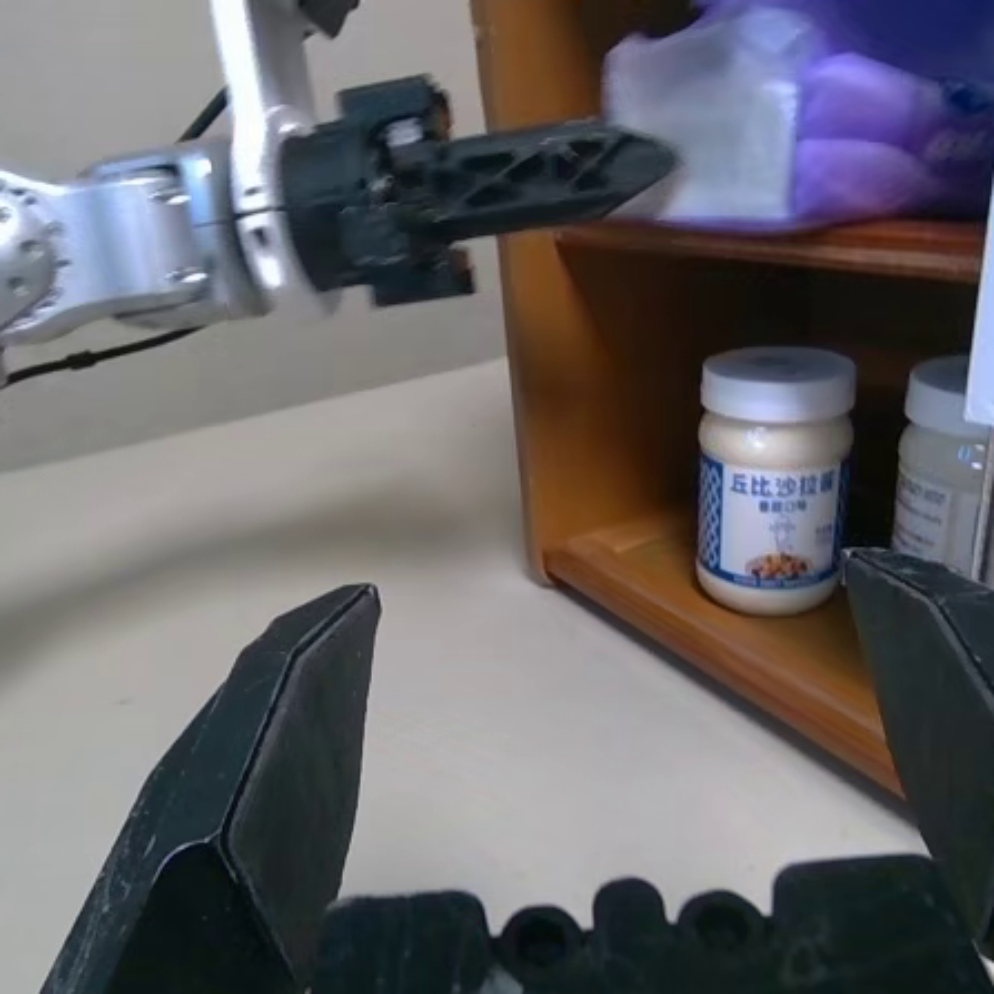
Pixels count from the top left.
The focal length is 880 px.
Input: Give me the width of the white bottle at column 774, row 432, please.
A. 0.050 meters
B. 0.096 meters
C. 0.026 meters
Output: A
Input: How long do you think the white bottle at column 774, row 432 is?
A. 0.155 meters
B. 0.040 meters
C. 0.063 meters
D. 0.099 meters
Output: D
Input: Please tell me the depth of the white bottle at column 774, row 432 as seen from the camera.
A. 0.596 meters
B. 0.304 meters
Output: B
